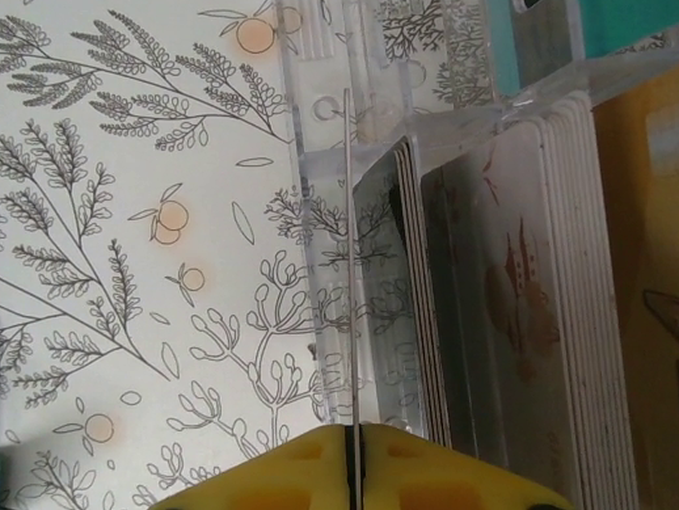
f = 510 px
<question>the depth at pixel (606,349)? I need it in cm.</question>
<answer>7.4</answer>
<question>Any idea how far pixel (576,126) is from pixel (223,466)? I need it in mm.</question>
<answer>137</answer>
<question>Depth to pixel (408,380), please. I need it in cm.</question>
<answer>15.2</answer>
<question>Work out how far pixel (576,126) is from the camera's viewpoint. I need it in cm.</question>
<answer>7.4</answer>
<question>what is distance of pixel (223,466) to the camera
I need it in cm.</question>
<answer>15.6</answer>
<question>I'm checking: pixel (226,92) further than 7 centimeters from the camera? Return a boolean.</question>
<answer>True</answer>
